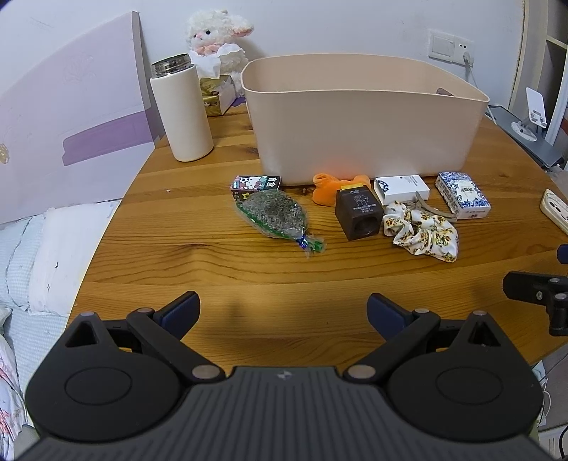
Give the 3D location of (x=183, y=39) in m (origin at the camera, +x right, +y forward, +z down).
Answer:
(-0.262, 0.511, -0.493)

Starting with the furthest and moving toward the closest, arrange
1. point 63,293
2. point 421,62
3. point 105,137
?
1. point 105,137
2. point 63,293
3. point 421,62

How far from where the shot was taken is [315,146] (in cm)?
24.6

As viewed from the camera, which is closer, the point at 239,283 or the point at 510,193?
the point at 239,283

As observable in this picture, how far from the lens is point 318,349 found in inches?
6.92

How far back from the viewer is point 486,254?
0.21 metres

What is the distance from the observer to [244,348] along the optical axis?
180 millimetres

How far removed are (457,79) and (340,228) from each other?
0.932 ft

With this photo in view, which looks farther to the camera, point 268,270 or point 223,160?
point 223,160

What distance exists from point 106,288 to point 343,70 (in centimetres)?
43.5

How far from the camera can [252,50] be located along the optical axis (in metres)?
0.56

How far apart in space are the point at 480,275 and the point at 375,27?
2.120 feet

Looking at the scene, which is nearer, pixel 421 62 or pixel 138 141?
pixel 421 62

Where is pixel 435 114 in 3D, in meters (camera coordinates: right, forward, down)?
(0.152, 0.217, -0.118)

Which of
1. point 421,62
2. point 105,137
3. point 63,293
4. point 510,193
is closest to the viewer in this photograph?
point 510,193

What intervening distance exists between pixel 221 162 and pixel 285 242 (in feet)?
0.56

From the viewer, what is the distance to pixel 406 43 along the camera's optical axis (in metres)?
0.53

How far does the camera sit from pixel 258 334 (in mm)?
187

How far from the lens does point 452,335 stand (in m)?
0.08

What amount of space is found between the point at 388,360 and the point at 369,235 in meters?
0.19

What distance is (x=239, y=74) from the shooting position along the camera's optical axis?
508 mm

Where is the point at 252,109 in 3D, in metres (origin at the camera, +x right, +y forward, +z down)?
(-0.031, 0.229, -0.115)

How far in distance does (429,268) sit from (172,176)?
0.33 metres
